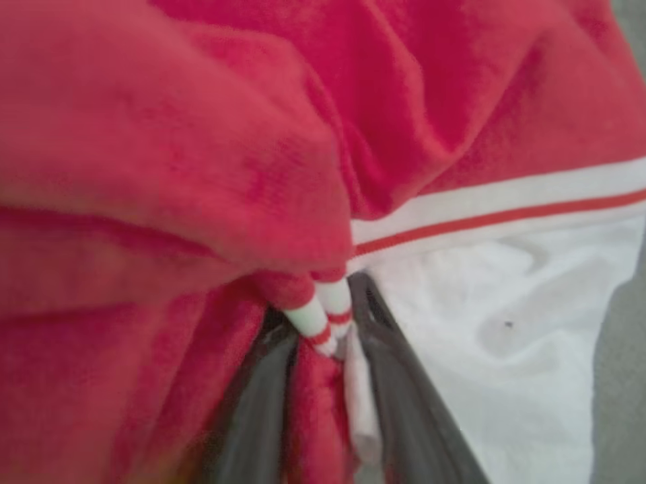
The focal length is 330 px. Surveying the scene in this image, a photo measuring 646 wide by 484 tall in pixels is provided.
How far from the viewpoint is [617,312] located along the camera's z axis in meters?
0.133

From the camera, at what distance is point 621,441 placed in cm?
12.6

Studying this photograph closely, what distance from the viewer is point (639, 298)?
0.449ft

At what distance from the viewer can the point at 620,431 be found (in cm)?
12.7

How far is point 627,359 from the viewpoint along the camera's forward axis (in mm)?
131
